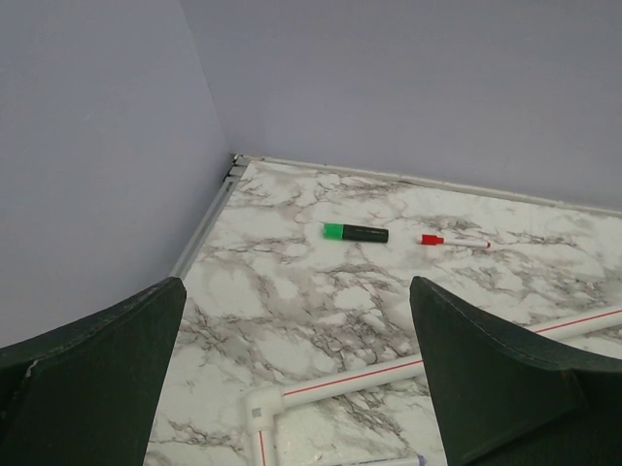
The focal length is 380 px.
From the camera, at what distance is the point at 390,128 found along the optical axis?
634mm

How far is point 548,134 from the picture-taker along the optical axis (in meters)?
0.558

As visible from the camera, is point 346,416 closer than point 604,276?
Yes

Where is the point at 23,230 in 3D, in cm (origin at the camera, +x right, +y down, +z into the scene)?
(-29.9, -0.7, 38.8)

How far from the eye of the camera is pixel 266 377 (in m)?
0.494

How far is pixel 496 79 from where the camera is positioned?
1.700 feet

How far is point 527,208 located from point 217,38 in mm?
574

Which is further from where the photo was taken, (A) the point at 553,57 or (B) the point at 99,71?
(A) the point at 553,57

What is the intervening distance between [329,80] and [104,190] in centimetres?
36.5

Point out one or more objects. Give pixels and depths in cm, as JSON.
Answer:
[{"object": "marble table", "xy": [282, 233], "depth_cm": 63.6}, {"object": "red-capped pen", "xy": [455, 241], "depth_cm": 59.8}, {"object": "white pipe", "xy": [389, 374], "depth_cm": 46.0}, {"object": "green highlighter", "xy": [355, 232], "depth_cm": 61.2}, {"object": "elbow", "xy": [262, 413], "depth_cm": 43.6}]

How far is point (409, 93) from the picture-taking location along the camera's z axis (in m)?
0.574

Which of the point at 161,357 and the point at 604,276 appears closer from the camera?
the point at 161,357

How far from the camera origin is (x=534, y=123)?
1.814ft

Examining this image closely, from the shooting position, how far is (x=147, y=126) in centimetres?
53.5

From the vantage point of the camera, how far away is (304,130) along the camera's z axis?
2.264ft

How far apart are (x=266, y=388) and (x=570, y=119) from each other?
21.65 inches

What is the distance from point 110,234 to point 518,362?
535 mm

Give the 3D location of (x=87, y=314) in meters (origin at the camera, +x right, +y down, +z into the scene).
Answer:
(-0.294, 0.099, 0.490)
